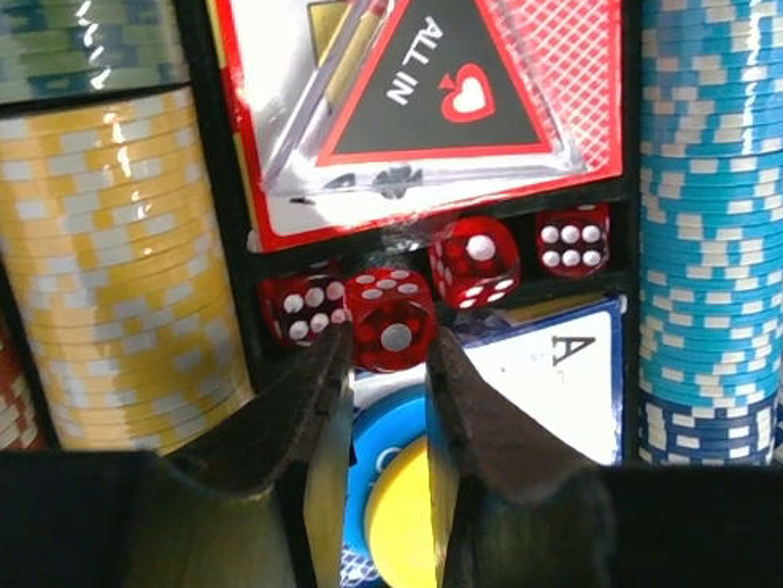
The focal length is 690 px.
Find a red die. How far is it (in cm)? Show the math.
Position in the image: (391, 309)
Edge pixels: (385, 268), (399, 369)
Apparent size = sqrt((399 - 385)^2 + (369 - 268)^2) = 102 px
Physical size ≈ 2.2 cm
Depth = focal length * physical size / apparent size = 690 * 2.2 / 102 = 14.9 cm
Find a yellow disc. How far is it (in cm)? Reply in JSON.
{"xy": [167, 108], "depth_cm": 11.9}
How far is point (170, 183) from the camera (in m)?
0.122
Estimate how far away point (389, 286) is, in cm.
14.4
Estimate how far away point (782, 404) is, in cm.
20.8
